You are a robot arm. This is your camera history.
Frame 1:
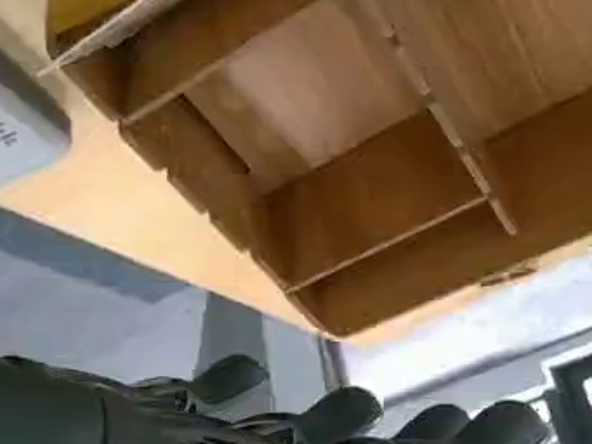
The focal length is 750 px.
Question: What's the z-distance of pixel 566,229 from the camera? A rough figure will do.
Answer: The depth is 0.30 m.

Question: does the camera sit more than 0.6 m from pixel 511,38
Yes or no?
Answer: No.

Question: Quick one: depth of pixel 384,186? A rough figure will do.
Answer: It's about 0.32 m away.

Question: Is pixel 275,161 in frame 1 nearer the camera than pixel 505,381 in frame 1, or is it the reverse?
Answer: The nearer one is pixel 275,161 in frame 1.

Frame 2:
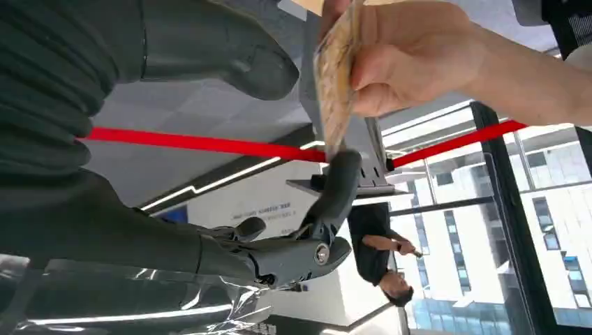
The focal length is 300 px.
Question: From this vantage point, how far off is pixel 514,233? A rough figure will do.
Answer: About 2.44 m.

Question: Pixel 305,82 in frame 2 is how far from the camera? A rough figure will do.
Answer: I'd estimate 1.37 m.

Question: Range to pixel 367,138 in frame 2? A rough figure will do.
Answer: 1.33 m or so.

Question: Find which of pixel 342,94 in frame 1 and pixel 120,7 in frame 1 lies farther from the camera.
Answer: Pixel 342,94 in frame 1 is further away.

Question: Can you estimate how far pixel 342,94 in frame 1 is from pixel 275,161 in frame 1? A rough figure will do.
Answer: 0.05 m or so.

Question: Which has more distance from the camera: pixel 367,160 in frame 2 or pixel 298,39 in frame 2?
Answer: I think pixel 298,39 in frame 2.

